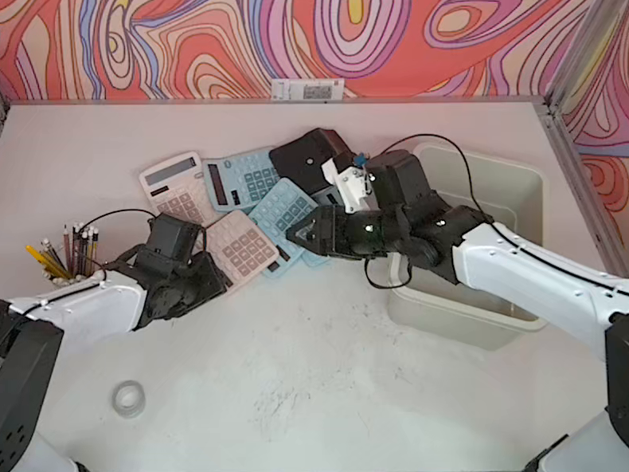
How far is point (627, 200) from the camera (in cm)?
104.7
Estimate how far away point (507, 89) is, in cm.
126.0
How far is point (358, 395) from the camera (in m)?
0.853
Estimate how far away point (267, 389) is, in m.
0.856
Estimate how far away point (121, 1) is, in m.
1.088
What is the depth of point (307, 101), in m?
1.256
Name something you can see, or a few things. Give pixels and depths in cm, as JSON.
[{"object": "clear tape roll", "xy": [127, 399], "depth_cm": 84.5}]
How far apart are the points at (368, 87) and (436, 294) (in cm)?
56.5
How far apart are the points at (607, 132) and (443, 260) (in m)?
0.673
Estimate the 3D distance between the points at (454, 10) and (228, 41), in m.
0.437
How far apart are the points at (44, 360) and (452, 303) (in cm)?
54.2
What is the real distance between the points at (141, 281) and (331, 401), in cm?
37.0
